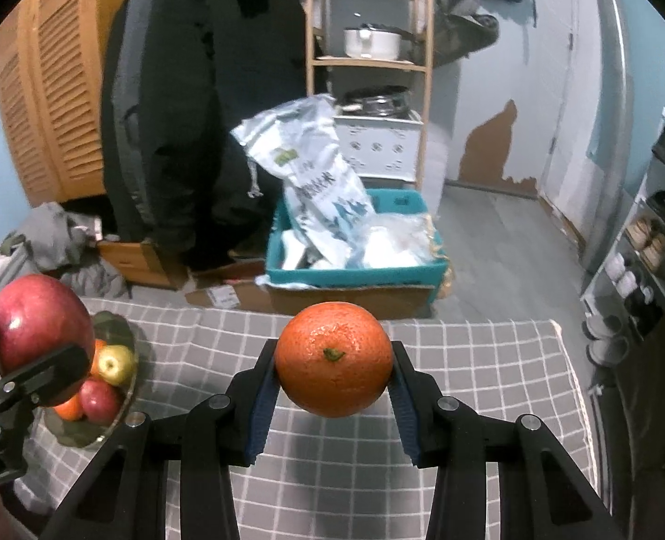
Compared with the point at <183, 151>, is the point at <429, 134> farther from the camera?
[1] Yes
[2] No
[1]
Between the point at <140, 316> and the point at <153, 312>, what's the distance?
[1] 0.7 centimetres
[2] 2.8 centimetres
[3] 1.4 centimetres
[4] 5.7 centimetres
[2]
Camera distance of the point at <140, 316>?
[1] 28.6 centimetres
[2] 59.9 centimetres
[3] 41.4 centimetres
[3]
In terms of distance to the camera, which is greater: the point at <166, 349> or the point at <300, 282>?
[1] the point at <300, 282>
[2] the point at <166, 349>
[1]
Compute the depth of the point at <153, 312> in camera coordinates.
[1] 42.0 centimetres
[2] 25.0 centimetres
[1]
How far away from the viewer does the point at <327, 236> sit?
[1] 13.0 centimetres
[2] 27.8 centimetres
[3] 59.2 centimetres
[3]
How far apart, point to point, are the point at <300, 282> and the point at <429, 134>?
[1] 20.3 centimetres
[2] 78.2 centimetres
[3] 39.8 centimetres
[2]
